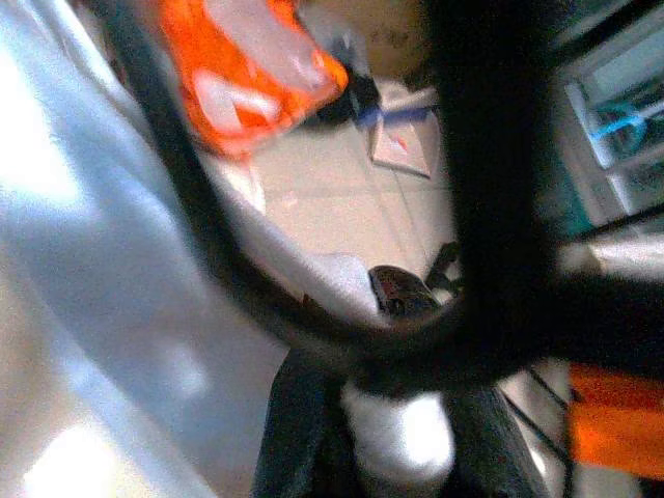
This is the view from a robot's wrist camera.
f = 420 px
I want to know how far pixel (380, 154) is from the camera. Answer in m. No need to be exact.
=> 1.13
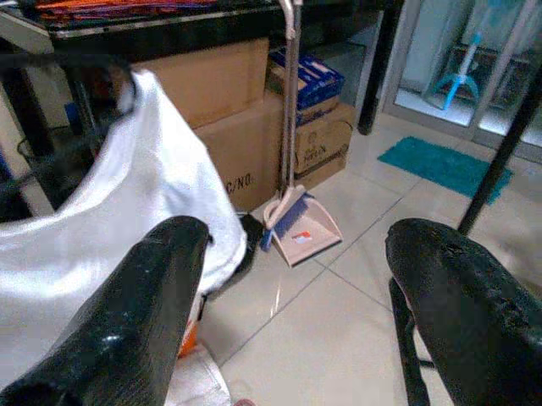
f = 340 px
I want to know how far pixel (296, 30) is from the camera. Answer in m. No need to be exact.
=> 0.86
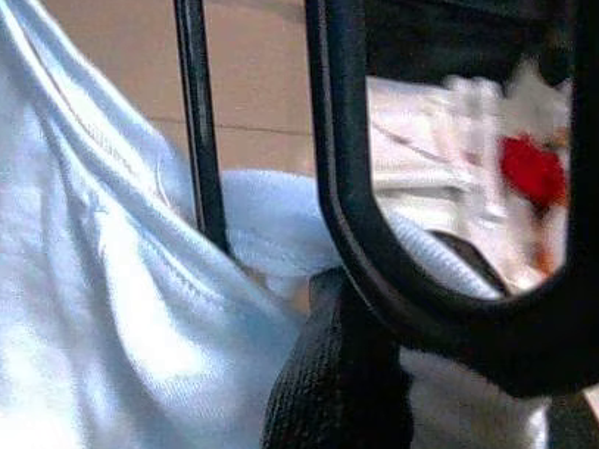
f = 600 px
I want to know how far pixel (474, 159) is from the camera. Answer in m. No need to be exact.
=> 1.04
